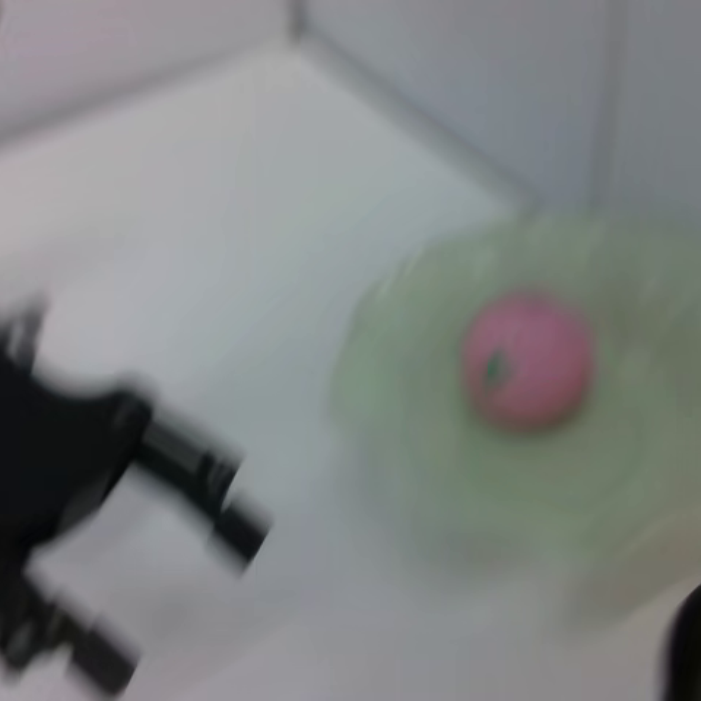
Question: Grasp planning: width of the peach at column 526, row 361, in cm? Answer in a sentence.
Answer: Width-wise, the peach at column 526, row 361 comes in at 7.0 centimeters.

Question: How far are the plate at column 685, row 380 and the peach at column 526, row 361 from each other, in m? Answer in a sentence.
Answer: Measured in 3D, the distance from the plate at column 685, row 380 to the peach at column 526, row 361 is 0.087 meters.

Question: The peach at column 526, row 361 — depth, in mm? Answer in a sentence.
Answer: The range from the camera to the peach at column 526, row 361 is 427 millimeters.

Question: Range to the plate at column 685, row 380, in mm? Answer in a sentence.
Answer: In this image, the depth of the plate at column 685, row 380 is roughly 450 millimeters.

